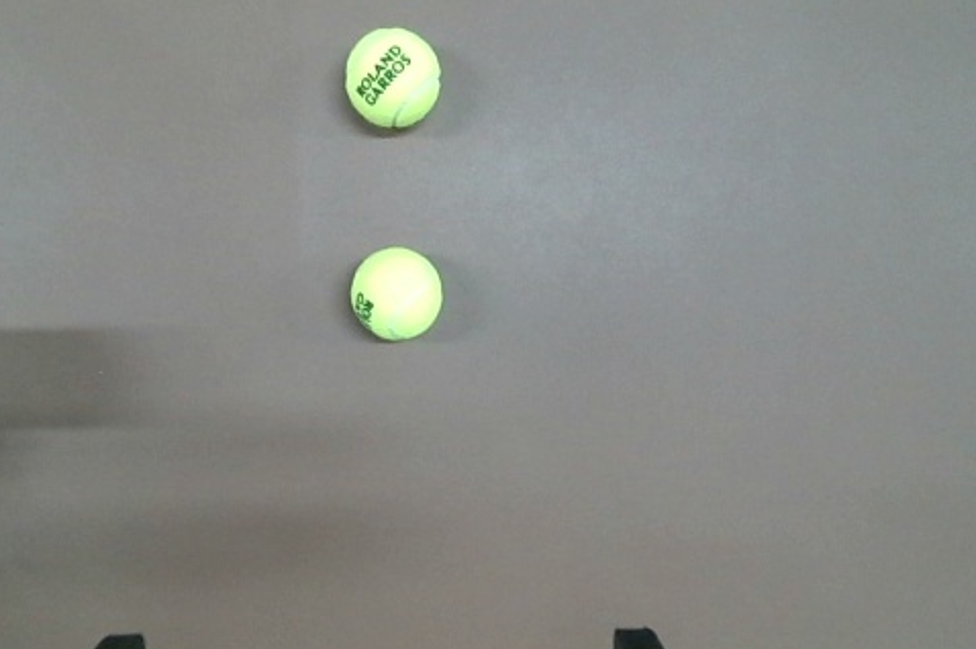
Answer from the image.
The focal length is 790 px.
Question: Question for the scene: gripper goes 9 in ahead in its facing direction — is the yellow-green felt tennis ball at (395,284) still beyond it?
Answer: Yes

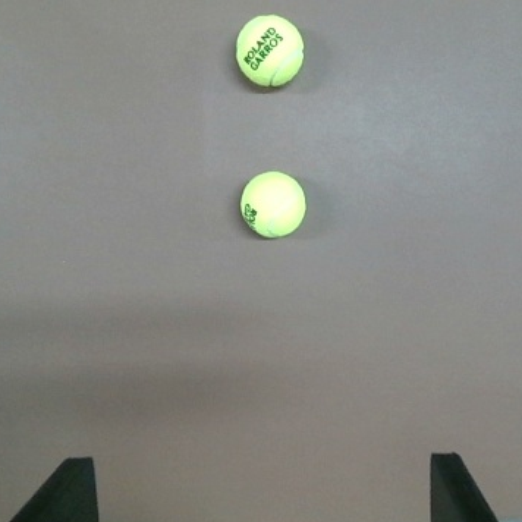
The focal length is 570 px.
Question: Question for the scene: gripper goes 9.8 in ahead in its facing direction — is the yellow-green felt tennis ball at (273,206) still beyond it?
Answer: Yes

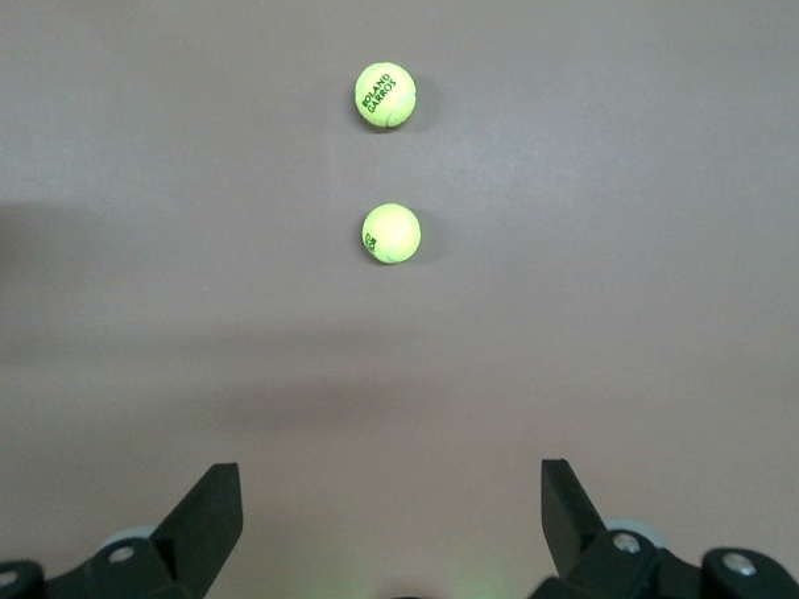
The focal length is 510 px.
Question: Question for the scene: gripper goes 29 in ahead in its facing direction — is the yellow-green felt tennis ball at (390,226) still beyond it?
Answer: No

